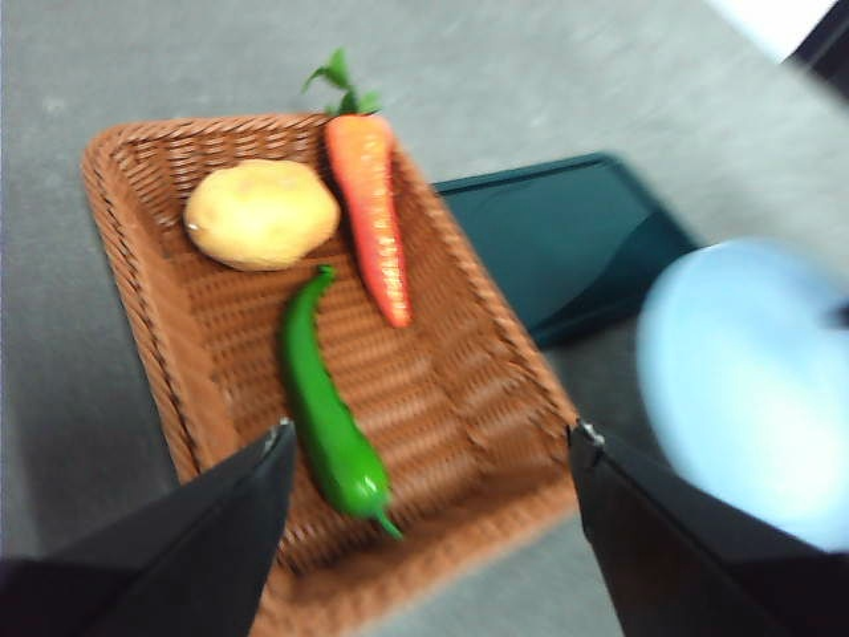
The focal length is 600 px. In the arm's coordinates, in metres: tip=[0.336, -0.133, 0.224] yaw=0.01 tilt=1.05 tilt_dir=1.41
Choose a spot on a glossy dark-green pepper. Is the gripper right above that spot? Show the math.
Glossy dark-green pepper: pixel (325, 405)
Where the gripper would land: (335, 601)
Error right in the picture ~ -0.012 m
Error up in the picture ~ 0.099 m
Picture right, in the arm's axes = (cos(yaw), sin(yaw)) = (cos(0.01), sin(0.01)) = (1.000, 0.010)
Picture up, in the arm's axes = (-sin(yaw), cos(yaw)) = (-0.010, 1.000)
Move = error right * picture right + error up * picture up = -0.012 * (1.000, 0.010) + 0.099 * (-0.010, 1.000) = (-0.013, 0.099) m
Target = tip + move = (0.336, -0.133) + (-0.013, 0.099) = (0.323, -0.034) m
Distance to move = sqrt((-0.013)**2 + 0.099**2) = 0.100 m
Lined up (within 0.02 m)? 0.100 >= 0.02, so no
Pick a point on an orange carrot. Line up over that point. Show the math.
Orange carrot: pixel (369, 214)
Where the gripper would land: (335, 601)
Error right in the picture ~ -0.002 m
Error up in the picture ~ 0.223 m
Picture right, in the arm's axes = (cos(yaw), sin(yaw)) = (cos(0.01), sin(0.01)) = (1.000, 0.010)
Picture up, in the arm's axes = (-sin(yaw), cos(yaw)) = (-0.010, 1.000)
Move = error right * picture right + error up * picture up = -0.002 * (1.000, 0.010) + 0.223 * (-0.010, 1.000) = (-0.004, 0.223) m
Target = tip + move = (0.336, -0.133) + (-0.004, 0.223) = (0.332, 0.090) m
Distance to move = sqrt((-0.004)**2 + 0.223**2) = 0.223 m
Already lined up (within 0.02 m)? 0.223 >= 0.02, so no
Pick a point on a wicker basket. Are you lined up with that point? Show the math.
Wicker basket: pixel (147, 320)
Where the gripper would land: (335, 601)
Error right in the picture ~ -0.102 m
Error up in the picture ~ 0.117 m
Picture right, in the arm's axes = (cos(yaw), sin(yaw)) = (cos(0.01), sin(0.01)) = (1.000, 0.010)
Picture up, in the arm's axes = (-sin(yaw), cos(yaw)) = (-0.010, 1.000)
Move = error right * picture right + error up * picture up = -0.102 * (1.000, 0.010) + 0.117 * (-0.010, 1.000) = (-0.103, 0.116) m
Target = tip + move = (0.336, -0.133) + (-0.103, 0.116) = (0.233, -0.017) m
Distance to move = sqrt((-0.103)**2 + 0.116**2) = 0.155 m
Lined up (within 0.02 m)? 0.155 >= 0.02, so no
